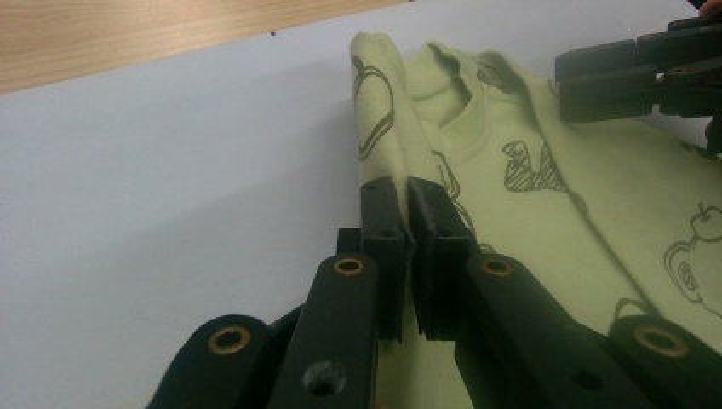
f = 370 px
(1) Does the spot at pixel <455, 270> or the spot at pixel <477, 149> sit farther from the camera?
Solution: the spot at pixel <477, 149>
(2) Does the spot at pixel <2, 230> or the spot at pixel <550, 345> sit farther from the camera?
Solution: the spot at pixel <2, 230>
(3) Does the spot at pixel <649, 338> or the spot at pixel <695, 109> sit farther from the camera?
Solution: the spot at pixel <695, 109>
(4) Need depth of the spot at pixel <203, 174> from the camera.
Solution: 14.9cm
(5) What is the direct line distance between the spot at pixel <2, 230> and the spot at pixel <695, 109>?
Solution: 29.5cm
(6) The spot at pixel <455, 270> is how far from the spot at pixel <550, 345>?
Solution: 2.8cm
(7) Straight-line distance, the spot at pixel <649, 338> to the spot at pixel <477, 149>?
Solution: 13.6cm
